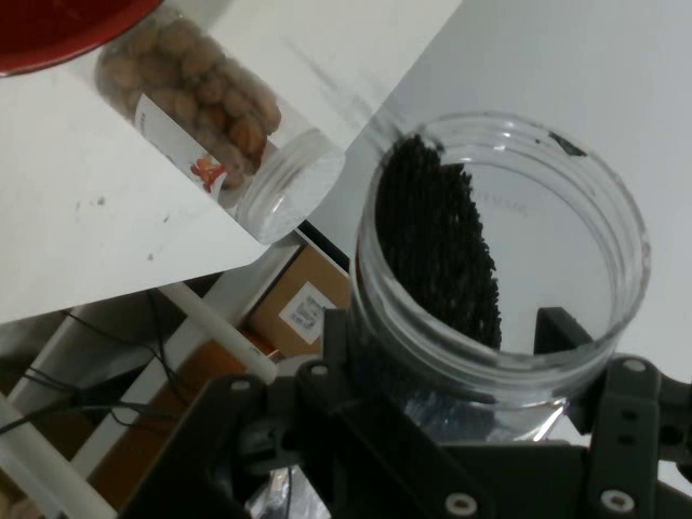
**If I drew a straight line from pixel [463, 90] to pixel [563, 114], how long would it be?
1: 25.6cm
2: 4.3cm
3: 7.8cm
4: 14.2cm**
4

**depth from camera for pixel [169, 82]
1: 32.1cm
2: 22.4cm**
1

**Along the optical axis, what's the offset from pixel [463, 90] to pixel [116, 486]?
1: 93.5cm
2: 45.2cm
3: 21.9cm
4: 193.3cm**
2

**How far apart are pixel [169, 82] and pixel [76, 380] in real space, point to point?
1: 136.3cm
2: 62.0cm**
1

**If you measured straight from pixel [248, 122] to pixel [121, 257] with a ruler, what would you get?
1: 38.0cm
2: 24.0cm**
2

